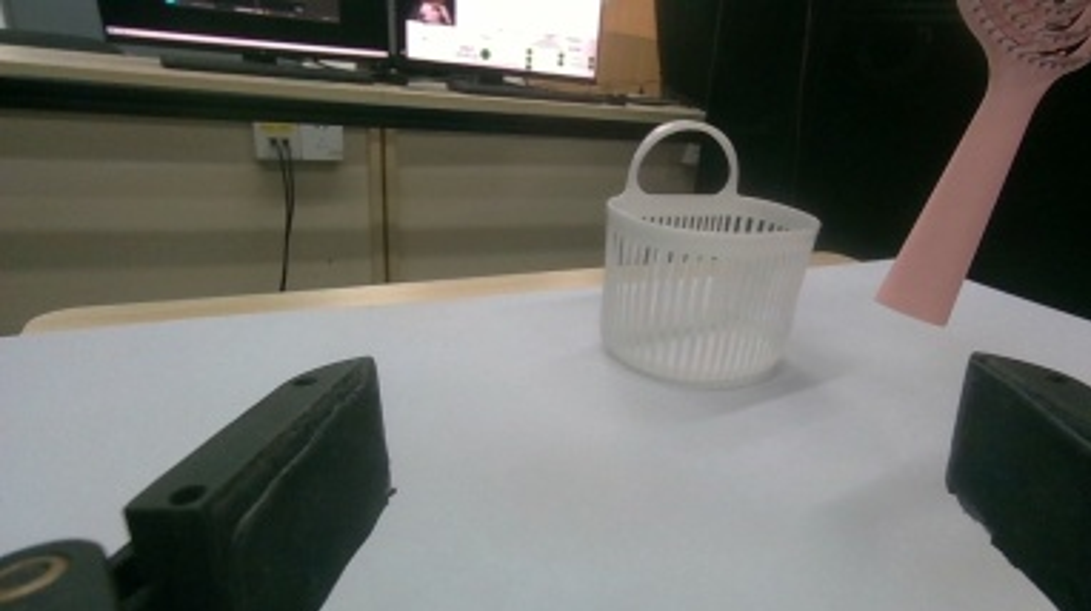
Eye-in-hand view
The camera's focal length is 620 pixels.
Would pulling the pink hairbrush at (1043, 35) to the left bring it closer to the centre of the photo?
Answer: Yes.
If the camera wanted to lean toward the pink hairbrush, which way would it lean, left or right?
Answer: Right.
